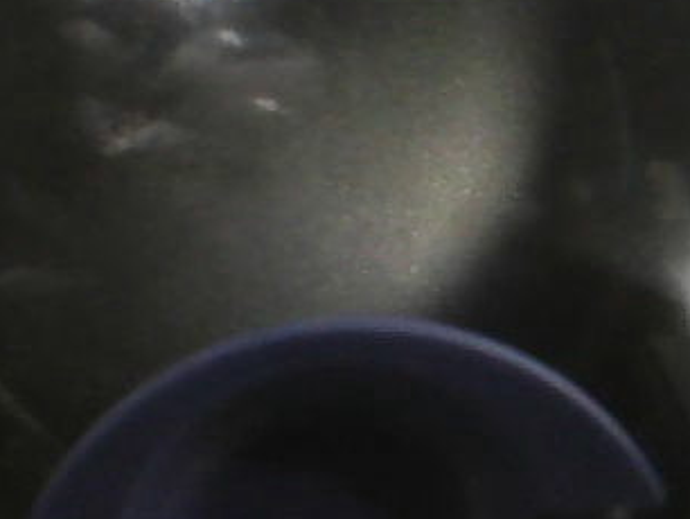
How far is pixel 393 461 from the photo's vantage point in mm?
116

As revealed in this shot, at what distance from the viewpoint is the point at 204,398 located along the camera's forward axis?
105 mm

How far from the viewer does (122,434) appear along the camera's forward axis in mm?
98

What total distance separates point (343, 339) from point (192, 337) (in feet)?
0.28

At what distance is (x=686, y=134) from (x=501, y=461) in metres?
0.07

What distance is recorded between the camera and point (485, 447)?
110mm

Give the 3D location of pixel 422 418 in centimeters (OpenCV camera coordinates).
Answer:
(0.8, 1.6, 11.3)

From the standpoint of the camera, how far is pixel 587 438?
101 millimetres

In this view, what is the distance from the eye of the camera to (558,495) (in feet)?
0.35

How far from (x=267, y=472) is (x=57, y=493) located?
0.083ft

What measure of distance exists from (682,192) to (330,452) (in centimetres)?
7.4

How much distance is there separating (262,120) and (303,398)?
0.06m

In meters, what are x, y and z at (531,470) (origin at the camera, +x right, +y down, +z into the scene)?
(0.017, 0.019, 0.107)

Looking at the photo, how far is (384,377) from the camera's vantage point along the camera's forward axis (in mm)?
110

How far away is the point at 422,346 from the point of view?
0.10 m

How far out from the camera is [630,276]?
0.16 meters

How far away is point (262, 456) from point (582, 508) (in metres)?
0.03

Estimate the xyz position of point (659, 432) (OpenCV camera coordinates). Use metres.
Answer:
(0.027, 0.015, 0.100)
